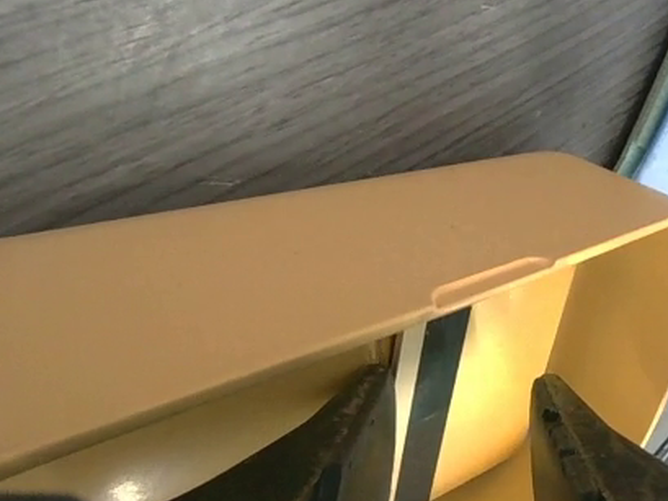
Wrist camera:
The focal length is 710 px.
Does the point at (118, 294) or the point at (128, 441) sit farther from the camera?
the point at (128, 441)
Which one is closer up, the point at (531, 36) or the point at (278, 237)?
the point at (278, 237)
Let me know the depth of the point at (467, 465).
7.5 in
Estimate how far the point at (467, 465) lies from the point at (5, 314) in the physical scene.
5.5 in
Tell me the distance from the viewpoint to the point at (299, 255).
3.9 in
